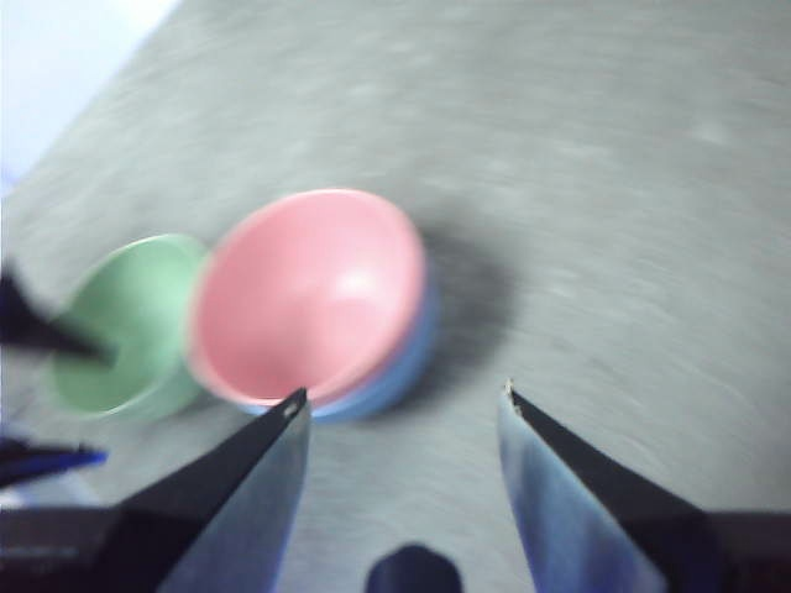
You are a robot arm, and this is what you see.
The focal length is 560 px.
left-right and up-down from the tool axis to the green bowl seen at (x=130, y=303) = left: 23.8 cm, then down: 11.0 cm
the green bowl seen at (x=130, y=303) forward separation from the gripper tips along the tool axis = 33.6 cm
